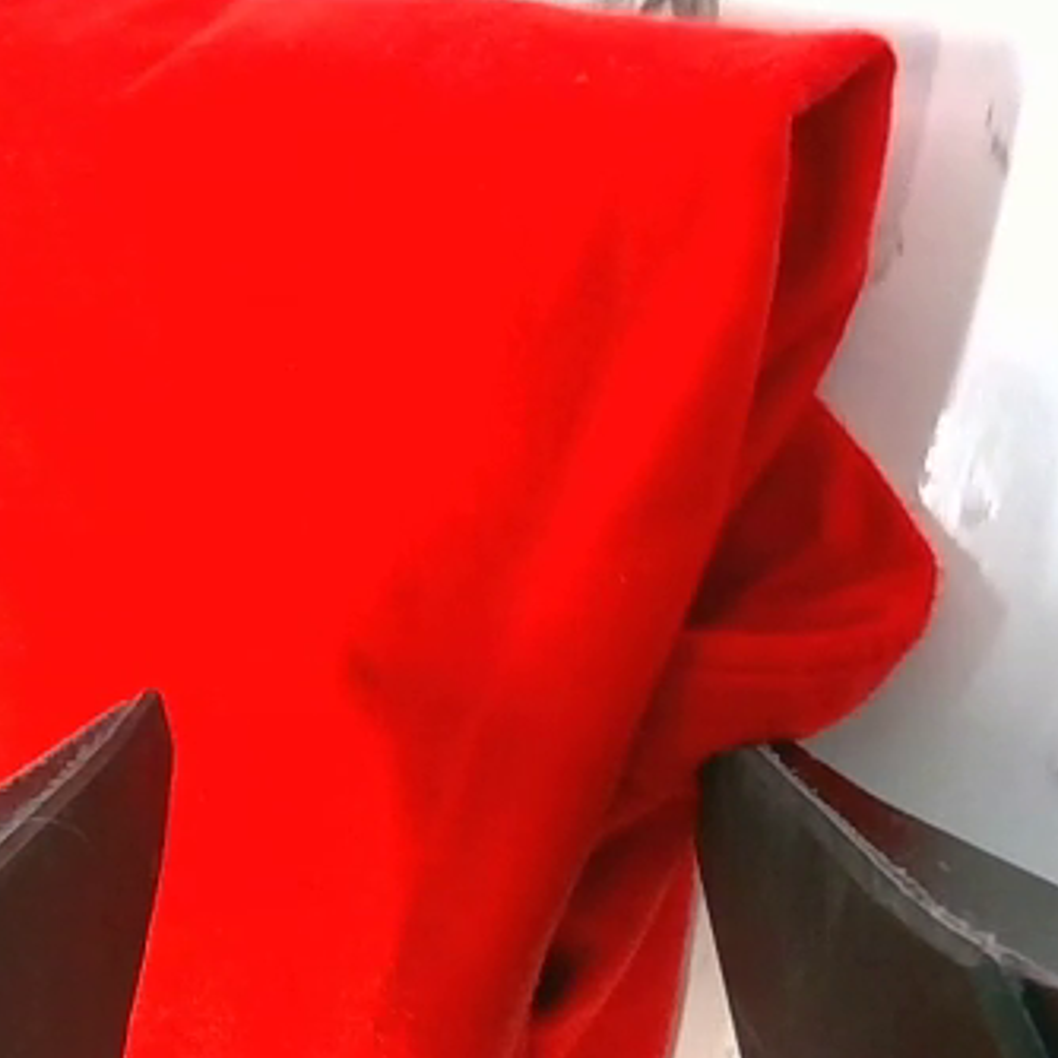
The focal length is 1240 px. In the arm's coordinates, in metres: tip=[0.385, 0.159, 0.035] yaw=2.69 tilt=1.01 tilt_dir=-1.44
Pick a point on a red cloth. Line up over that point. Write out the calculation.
Red cloth: at (334, 362)
Where the gripper would land: (450, 731)
Error right in the picture: about -0.024 m
Error up in the picture: about 0.046 m
Picture right, in the arm's axes = (cos(yaw), sin(yaw)) = (cos(2.69), sin(2.69)) = (-0.900, 0.436)
Picture up, in the arm's axes = (-sin(yaw), cos(yaw)) = (-0.436, -0.900)
Move = error right * picture right + error up * picture up = -0.024 * (-0.900, 0.436) + 0.046 * (-0.436, -0.900) = (0.002, -0.052) m
Goal = tip + move = (0.385, 0.159) + (0.002, -0.052) = (0.387, 0.107) m
Distance to move = sqrt(0.002^2 + (-0.052)^2) = 0.052 m
Lined up before the move (within 0.02 m)? 0.052 >= 0.02, so no
